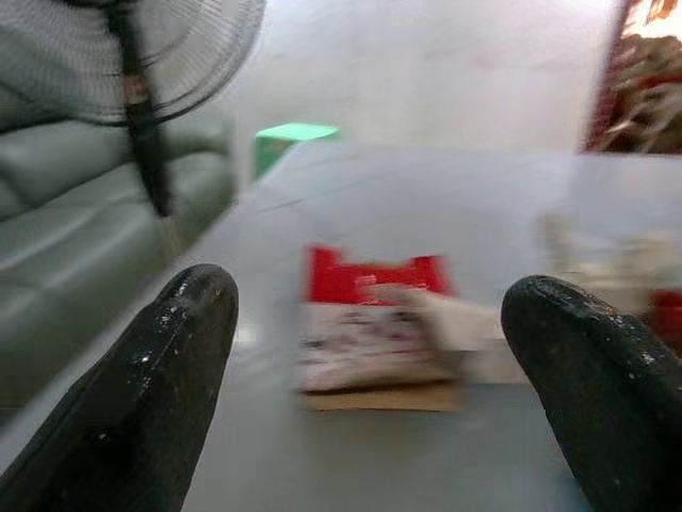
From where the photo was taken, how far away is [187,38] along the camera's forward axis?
2.008 ft

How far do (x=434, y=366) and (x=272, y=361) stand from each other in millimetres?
99

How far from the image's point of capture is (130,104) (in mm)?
674

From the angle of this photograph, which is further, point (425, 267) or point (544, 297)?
point (425, 267)

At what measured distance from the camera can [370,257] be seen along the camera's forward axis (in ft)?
1.295

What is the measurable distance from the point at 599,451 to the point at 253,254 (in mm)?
351

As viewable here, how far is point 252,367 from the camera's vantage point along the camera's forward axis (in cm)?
26.3

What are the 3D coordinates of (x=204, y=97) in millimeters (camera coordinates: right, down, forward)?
(-208, -236, 640)

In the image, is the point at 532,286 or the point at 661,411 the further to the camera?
the point at 532,286

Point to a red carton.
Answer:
(373, 280)

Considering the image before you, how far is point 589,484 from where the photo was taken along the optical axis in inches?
2.91

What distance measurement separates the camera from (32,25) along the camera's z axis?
1.829ft

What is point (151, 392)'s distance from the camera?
0.061m

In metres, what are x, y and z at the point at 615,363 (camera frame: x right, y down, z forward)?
(0.042, 0.017, 0.066)

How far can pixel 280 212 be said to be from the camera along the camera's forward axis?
0.491m

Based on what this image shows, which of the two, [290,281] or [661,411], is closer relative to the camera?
[661,411]

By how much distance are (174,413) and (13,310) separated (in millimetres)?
1020
